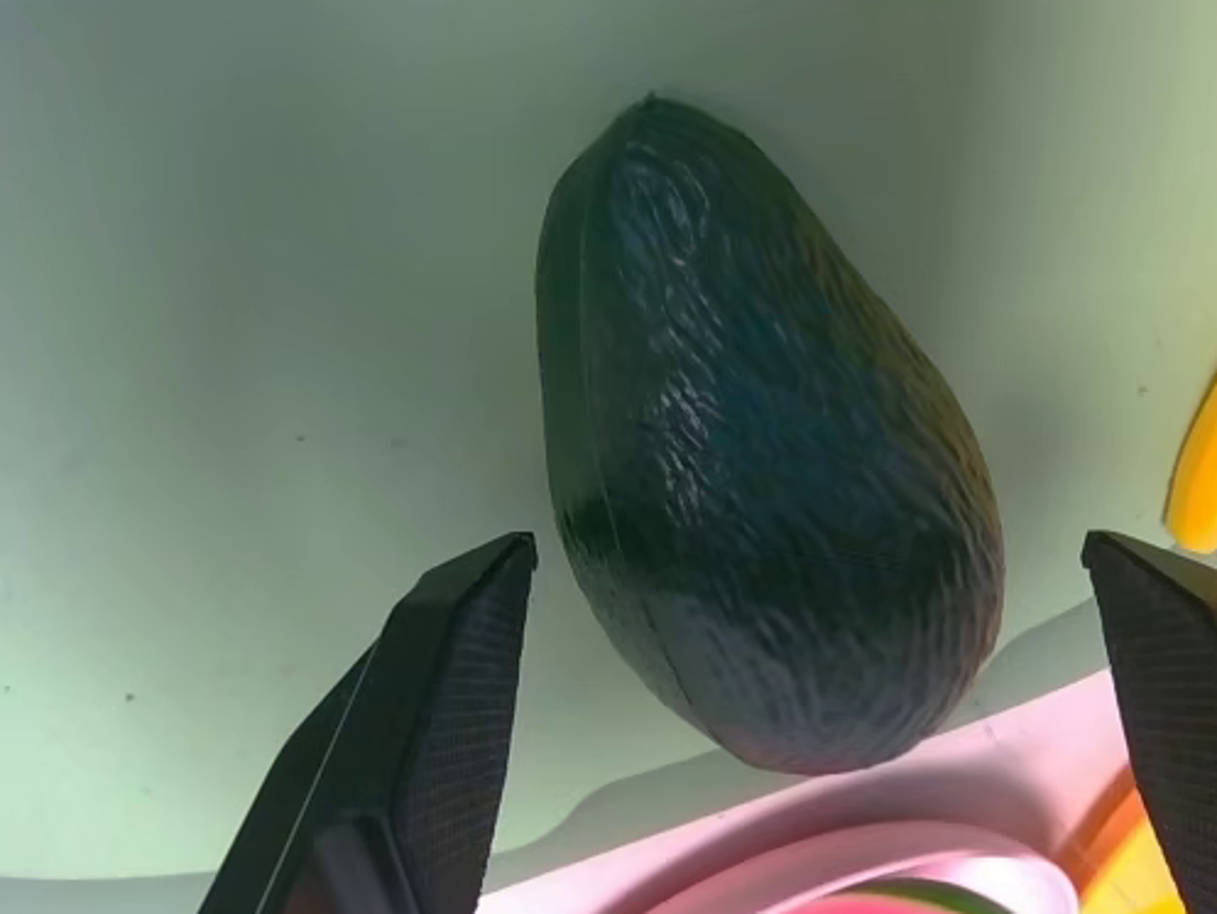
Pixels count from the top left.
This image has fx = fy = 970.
Figure out the length of the avocado.
1. 17.1cm
2. 4.5cm
3. 2.3cm
4. 8.8cm
Answer:
4. 8.8cm
For my lab report, what is the width of the avocado?
1. 3.3cm
2. 5.4cm
3. 2.0cm
4. 1.3cm
Answer:
2. 5.4cm
From the camera, how far is the avocado?
1. 22.4cm
2. 11.1cm
Answer:
2. 11.1cm
